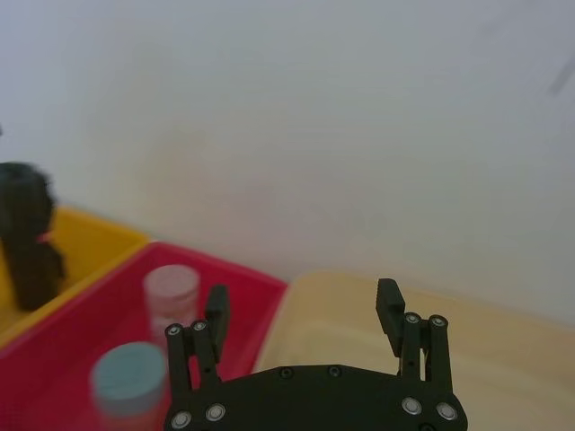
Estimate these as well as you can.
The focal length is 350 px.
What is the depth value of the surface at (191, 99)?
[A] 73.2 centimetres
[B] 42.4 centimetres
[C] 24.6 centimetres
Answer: B
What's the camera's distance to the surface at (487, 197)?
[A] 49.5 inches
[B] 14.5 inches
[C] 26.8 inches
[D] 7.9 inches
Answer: B
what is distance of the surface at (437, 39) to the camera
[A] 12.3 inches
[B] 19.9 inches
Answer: A
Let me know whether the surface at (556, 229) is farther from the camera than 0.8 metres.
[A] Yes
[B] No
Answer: B
